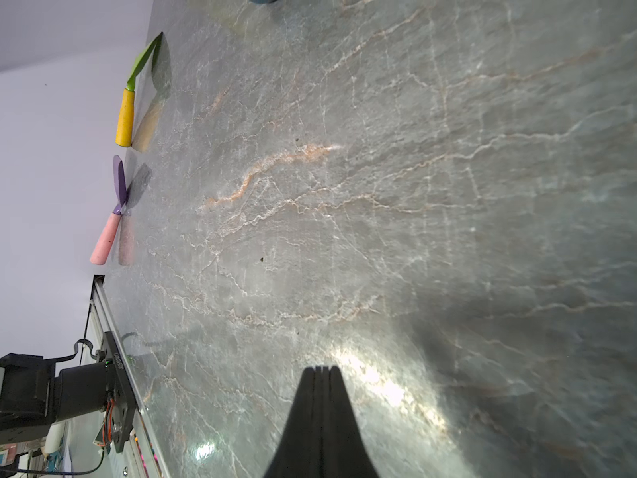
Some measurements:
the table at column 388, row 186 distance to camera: 0.13 metres
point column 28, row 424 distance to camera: 0.33 metres
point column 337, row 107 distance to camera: 0.16 metres
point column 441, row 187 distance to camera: 0.11 metres
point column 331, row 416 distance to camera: 0.07 metres
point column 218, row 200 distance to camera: 0.25 metres
